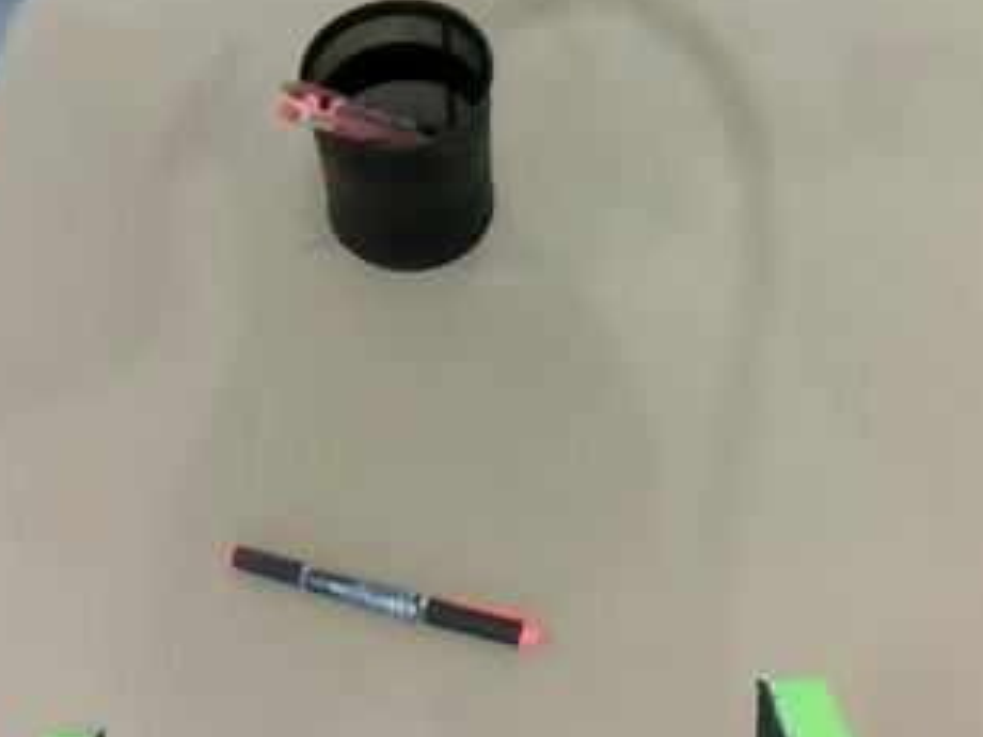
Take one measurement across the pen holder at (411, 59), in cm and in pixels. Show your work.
Real span ≈ 12.4 cm
Opposite edges: (397, 1), (397, 267)
Span in pixels = 267 - 1 = 266 px
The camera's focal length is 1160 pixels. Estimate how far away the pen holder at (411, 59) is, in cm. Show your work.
Depth = focal length · real span / span in pixels = 1160 · 12.4 / 266 = 54.1 cm
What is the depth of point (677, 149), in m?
0.570
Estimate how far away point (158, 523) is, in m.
0.508
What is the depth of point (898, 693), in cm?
45.8
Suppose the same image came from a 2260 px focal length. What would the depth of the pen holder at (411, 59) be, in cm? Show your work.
Depth = focal length · real span / span in pixels = 2260 · 12.4 / 266 = 105.4 cm
